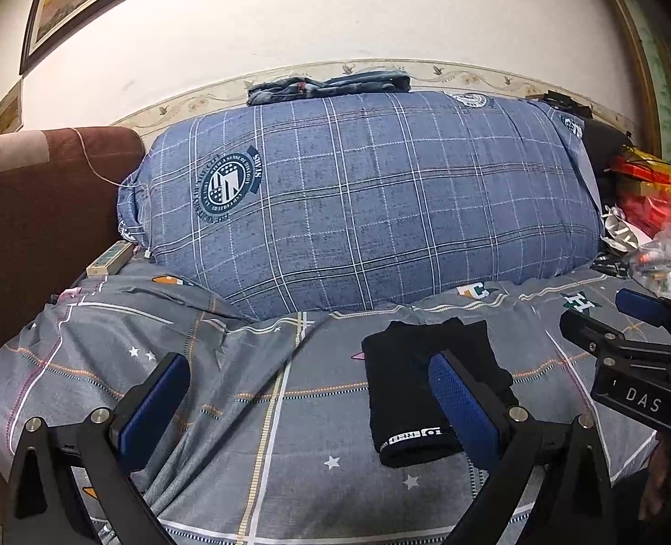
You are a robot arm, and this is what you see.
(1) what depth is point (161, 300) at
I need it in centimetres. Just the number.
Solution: 43.2
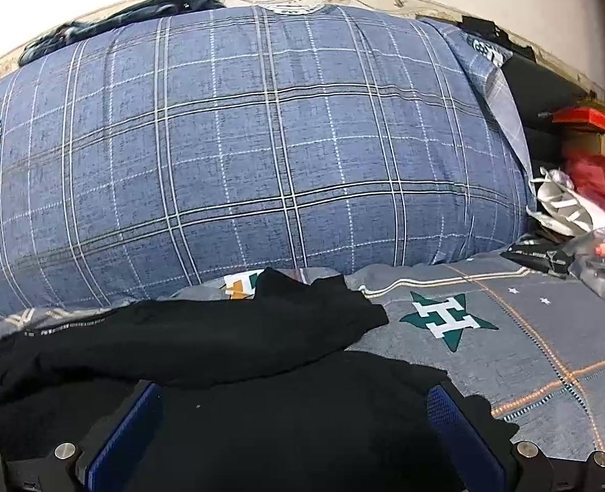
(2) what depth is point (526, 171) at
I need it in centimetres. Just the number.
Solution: 48.9
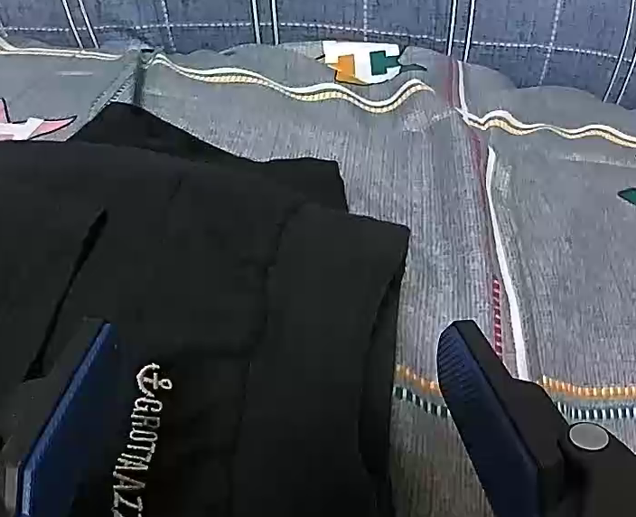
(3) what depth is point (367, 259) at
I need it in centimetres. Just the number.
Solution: 17.8
